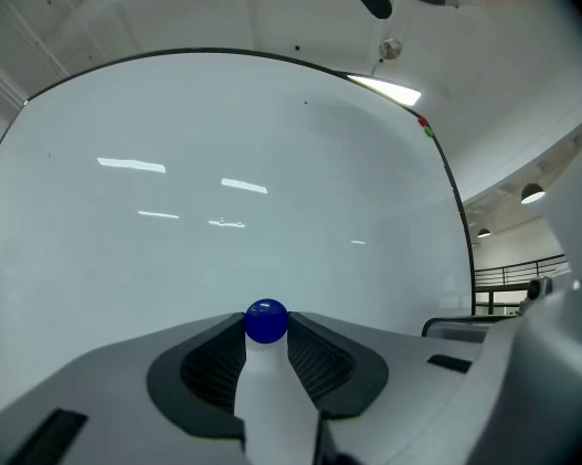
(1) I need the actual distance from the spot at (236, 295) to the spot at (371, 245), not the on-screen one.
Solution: Approx. 5.8 inches
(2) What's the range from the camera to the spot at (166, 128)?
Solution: Approx. 5.4 inches
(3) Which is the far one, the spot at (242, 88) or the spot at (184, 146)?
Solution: The spot at (242, 88)
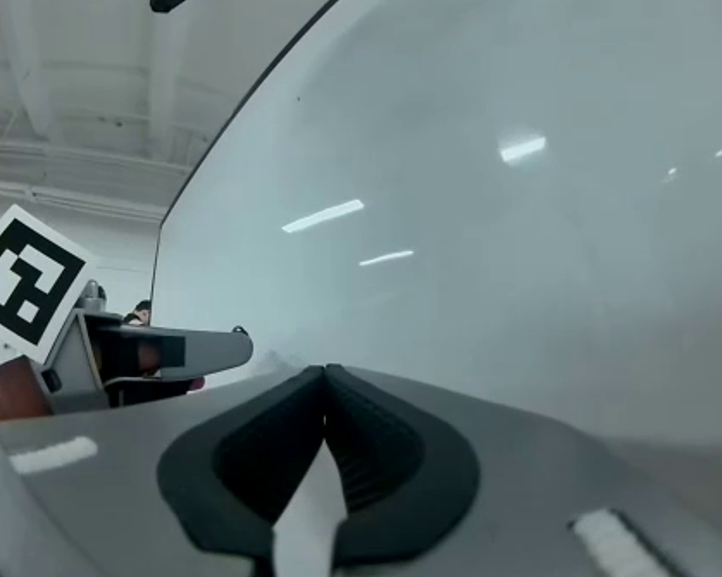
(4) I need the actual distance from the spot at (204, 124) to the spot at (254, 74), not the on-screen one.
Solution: Approx. 34.7 inches
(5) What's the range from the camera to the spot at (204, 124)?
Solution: Approx. 88.5 inches
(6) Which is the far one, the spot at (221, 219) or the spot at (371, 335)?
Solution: The spot at (221, 219)
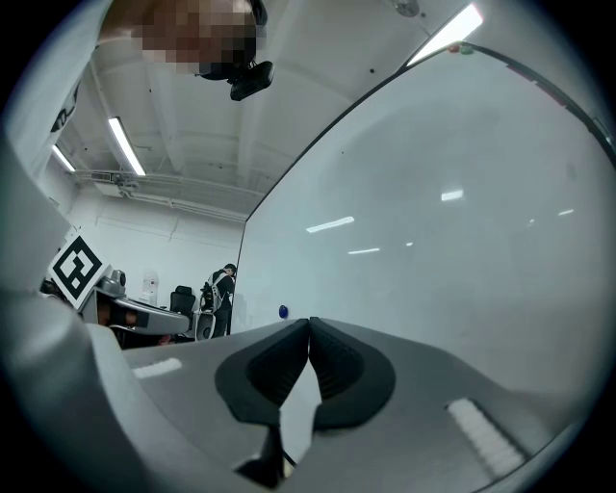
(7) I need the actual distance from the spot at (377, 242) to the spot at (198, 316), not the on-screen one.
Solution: Approx. 93.8 inches
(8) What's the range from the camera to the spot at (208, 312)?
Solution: Approx. 65.1 inches
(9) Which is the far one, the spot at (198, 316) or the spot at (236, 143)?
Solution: The spot at (236, 143)
